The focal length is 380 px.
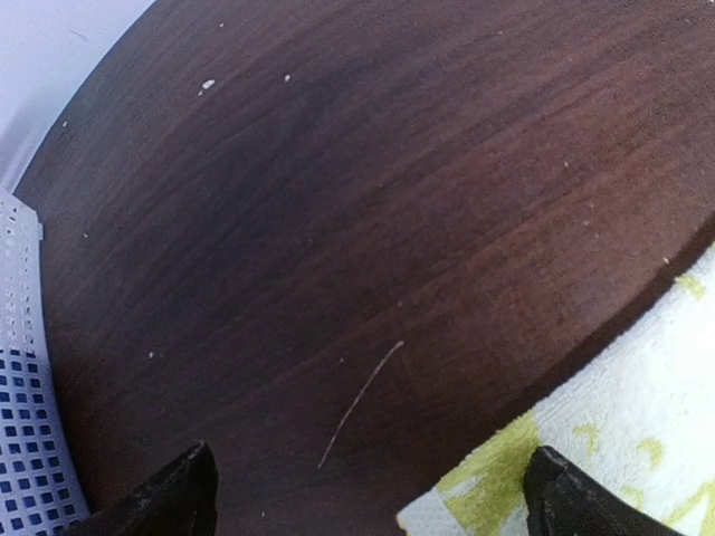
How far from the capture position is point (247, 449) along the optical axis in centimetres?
13.3

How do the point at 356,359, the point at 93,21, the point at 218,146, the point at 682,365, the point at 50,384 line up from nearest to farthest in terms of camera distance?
the point at 682,365 < the point at 356,359 < the point at 218,146 < the point at 50,384 < the point at 93,21

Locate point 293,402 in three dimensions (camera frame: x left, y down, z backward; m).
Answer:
(0.027, 0.044, -0.128)

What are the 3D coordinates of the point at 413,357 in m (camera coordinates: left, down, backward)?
(-0.015, 0.025, -0.115)

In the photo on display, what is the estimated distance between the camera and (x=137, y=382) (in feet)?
0.529

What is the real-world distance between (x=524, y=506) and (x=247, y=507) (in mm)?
107

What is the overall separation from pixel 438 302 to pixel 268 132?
10.1 cm

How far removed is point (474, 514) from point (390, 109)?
0.452ft

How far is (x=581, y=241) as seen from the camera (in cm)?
10.1

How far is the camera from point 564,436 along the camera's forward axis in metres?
0.091

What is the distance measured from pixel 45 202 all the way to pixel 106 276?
157 millimetres

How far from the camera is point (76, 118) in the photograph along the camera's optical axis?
0.792 feet

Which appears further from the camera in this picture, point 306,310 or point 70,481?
point 70,481

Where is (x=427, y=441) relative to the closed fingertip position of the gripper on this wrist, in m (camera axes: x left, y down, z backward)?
(-0.018, -0.002, -0.017)

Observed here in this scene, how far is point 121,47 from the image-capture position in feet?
0.766

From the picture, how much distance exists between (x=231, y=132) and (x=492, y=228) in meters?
0.123

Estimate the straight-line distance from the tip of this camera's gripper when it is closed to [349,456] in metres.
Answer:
0.027

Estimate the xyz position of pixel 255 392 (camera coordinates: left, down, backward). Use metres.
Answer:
(0.043, 0.043, -0.135)

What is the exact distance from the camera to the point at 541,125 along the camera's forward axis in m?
0.109

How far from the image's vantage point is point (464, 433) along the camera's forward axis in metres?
0.106

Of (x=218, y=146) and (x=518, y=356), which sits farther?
(x=218, y=146)

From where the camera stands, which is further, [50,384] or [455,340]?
[50,384]

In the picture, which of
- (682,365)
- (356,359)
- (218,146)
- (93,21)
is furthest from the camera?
(93,21)

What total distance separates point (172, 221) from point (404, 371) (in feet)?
0.425

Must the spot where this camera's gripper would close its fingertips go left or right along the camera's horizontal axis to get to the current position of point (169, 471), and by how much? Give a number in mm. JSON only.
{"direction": "left", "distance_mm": 49}

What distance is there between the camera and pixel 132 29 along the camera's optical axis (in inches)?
9.15

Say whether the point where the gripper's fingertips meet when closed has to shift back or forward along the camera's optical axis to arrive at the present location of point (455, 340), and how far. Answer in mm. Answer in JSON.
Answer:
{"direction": "forward", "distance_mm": 19}
